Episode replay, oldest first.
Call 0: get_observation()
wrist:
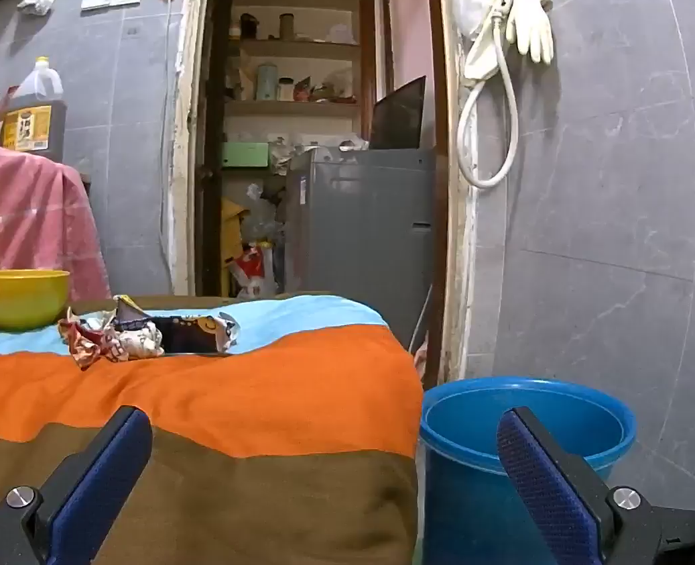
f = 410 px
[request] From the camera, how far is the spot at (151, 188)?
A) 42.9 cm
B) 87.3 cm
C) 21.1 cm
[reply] B
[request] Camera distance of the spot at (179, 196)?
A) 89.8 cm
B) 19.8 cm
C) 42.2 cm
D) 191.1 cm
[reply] A
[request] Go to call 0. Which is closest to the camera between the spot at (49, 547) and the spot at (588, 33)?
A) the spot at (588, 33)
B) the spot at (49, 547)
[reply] B
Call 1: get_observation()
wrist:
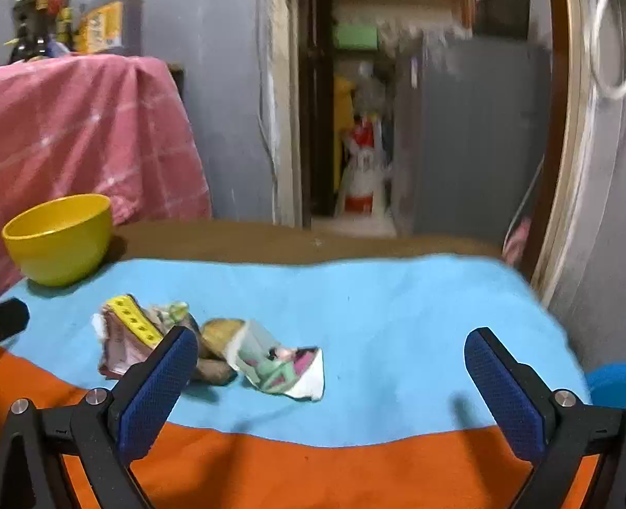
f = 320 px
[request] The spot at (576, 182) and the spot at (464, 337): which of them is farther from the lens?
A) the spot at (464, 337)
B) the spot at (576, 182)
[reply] B
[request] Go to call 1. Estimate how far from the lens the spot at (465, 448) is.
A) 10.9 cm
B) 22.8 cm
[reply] A
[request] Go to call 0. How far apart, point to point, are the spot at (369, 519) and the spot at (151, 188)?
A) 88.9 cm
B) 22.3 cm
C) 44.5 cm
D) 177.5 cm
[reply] A
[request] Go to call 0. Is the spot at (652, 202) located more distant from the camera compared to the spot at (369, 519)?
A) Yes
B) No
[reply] A
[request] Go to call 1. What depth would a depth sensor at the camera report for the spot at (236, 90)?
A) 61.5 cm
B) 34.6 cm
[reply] A
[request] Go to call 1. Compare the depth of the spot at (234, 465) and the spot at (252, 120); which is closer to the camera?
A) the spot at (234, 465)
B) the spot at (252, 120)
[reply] A
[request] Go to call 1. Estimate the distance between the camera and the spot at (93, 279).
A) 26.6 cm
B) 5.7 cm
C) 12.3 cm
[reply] A
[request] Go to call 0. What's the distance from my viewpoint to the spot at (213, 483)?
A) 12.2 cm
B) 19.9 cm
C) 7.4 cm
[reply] B
